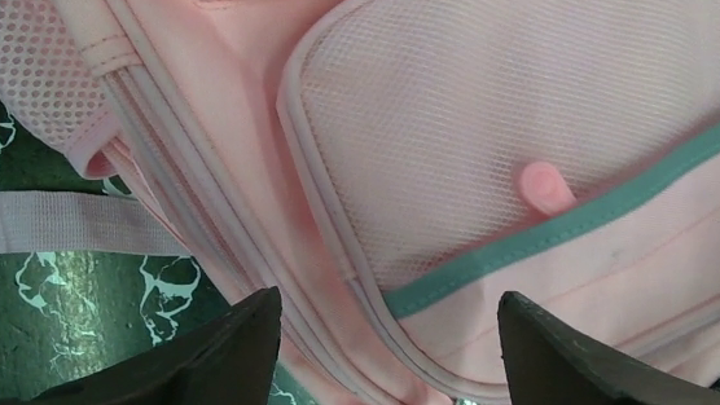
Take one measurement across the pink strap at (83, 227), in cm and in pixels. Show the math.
True size ≈ 2.5 cm
Opposite edges: (83, 193), (83, 249)
Size in pixels = 249 − 193 = 56 px
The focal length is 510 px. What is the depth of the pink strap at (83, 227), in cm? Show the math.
Depth = focal length × true size / size in pixels = 510 × 2.5 / 56 = 22.8 cm
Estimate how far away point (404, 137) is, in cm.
15.5
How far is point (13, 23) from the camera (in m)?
0.158
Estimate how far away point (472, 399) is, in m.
0.171
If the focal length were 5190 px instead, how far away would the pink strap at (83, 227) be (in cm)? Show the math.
Depth = focal length × true size / size in pixels = 5190 × 2.5 / 56 = 231.7 cm
